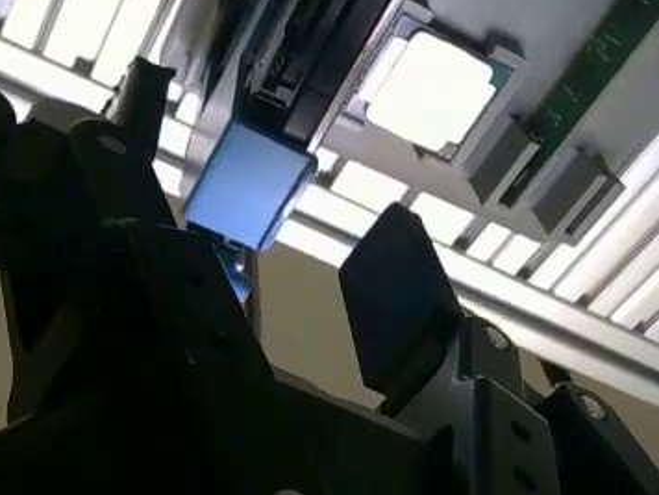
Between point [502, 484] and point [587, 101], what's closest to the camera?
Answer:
point [502, 484]
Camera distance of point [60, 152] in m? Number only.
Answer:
0.105
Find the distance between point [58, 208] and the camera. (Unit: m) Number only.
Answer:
0.100
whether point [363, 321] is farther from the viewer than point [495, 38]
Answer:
no
